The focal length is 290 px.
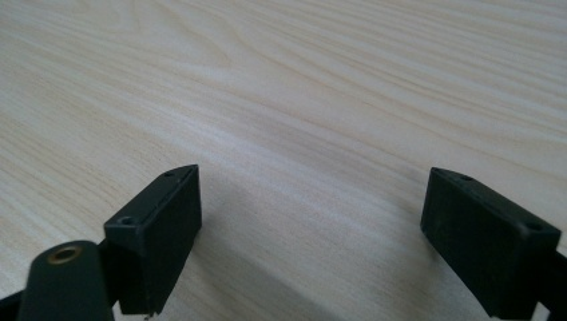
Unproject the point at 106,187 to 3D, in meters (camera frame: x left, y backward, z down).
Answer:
(0.067, -0.110, 0.011)

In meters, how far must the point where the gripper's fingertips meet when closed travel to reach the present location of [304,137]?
0.02

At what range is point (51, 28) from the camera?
0.507 ft

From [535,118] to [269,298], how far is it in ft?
0.44

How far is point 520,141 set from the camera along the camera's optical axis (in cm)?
12.0

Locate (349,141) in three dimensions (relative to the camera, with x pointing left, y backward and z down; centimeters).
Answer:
(-2.8, -12.0, -0.8)

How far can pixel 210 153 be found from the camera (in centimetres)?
11.7

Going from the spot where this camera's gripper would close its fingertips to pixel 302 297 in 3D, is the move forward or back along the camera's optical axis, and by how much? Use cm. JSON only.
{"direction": "back", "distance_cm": 2.0}

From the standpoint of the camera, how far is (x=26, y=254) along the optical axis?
0.10m

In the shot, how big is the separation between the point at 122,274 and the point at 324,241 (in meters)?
0.06

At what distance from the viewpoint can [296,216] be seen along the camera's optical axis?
105 millimetres

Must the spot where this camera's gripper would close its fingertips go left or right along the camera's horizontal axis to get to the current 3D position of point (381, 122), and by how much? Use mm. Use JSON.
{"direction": "right", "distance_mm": 34}

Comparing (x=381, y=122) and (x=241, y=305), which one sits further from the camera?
(x=381, y=122)

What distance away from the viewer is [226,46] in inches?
5.84

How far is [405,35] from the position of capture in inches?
6.02

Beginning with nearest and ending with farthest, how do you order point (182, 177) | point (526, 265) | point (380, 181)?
1. point (526, 265)
2. point (182, 177)
3. point (380, 181)

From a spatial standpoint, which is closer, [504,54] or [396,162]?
[396,162]

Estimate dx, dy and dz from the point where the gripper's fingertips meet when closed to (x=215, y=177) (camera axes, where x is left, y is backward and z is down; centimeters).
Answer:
(3.5, 0.0, 0.0)

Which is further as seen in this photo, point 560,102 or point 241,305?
point 560,102

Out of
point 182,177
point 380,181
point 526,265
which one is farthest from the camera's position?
point 380,181

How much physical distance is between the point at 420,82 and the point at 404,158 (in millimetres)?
44

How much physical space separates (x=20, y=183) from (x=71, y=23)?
96 mm

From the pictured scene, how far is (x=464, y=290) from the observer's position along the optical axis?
0.09 meters

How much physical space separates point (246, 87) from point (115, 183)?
6.8 cm

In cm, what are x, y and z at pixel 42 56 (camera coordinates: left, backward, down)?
(12.0, -14.4, -5.2)

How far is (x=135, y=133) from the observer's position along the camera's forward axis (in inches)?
4.80

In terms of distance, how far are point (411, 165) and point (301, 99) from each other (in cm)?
5.4
